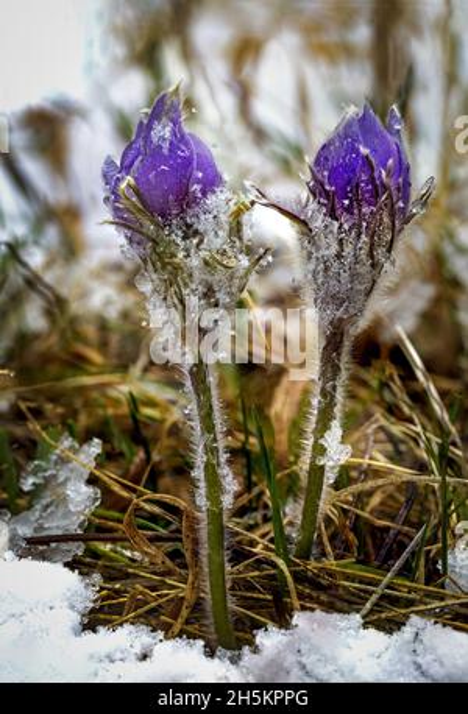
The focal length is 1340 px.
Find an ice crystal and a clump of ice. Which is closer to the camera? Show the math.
Ice crystal: at (58, 499), depth ~ 33.1 cm
Clump of ice: at (334, 452), depth ~ 27.5 cm
Depths: 27.5 < 33.1
Closer: clump of ice
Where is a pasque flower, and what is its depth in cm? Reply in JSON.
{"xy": [187, 286], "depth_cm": 25.5}
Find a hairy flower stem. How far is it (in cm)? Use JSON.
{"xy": [214, 502], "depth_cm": 26.1}
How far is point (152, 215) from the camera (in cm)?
25.2
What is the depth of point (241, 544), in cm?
31.0
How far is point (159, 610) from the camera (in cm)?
29.0
